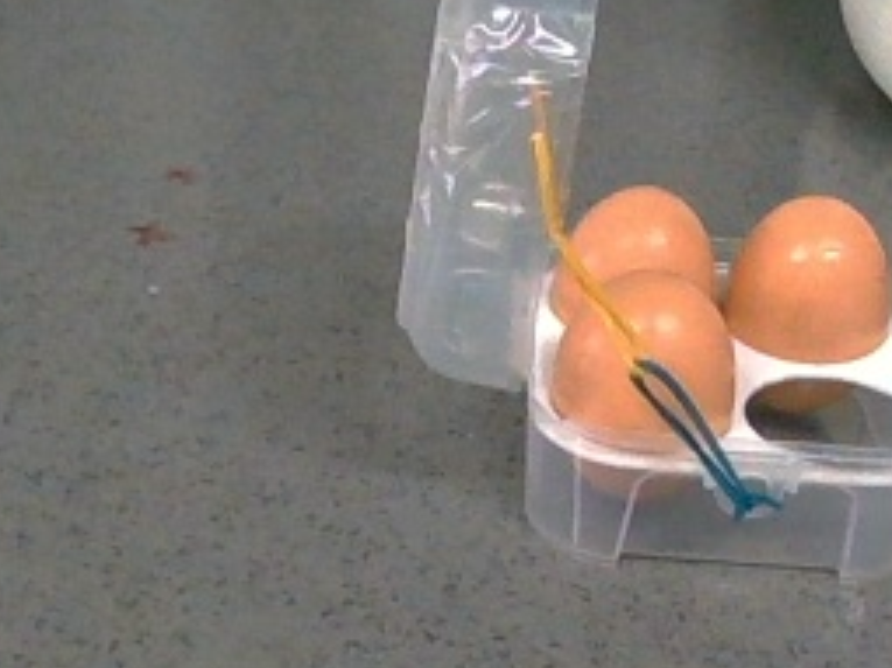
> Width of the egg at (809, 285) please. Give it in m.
0.038 metres.
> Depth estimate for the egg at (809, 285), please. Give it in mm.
341 millimetres.
